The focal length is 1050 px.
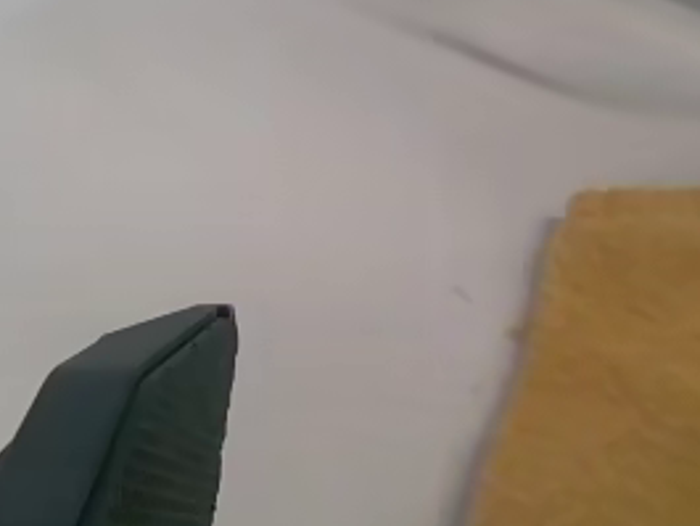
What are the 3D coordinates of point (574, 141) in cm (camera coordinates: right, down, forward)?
(5.6, -3.0, 25.7)

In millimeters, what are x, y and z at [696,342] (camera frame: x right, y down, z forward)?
(66, 15, 196)

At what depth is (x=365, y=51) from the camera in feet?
0.930

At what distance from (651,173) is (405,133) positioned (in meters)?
0.060

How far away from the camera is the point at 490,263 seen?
0.732 feet

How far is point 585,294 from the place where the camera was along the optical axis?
205 millimetres

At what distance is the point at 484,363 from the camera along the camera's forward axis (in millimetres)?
201

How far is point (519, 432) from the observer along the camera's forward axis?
17.7cm

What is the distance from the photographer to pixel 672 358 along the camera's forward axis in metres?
0.192

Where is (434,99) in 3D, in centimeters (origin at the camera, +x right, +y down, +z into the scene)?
(2.2, -4.2, 26.8)

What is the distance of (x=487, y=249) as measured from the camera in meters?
0.226

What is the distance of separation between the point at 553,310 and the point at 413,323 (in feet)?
0.092

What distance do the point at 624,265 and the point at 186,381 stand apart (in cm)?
14.1

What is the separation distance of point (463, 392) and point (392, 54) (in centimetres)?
11.9

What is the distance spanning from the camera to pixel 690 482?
0.169m

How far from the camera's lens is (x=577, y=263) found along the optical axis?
8.36 inches
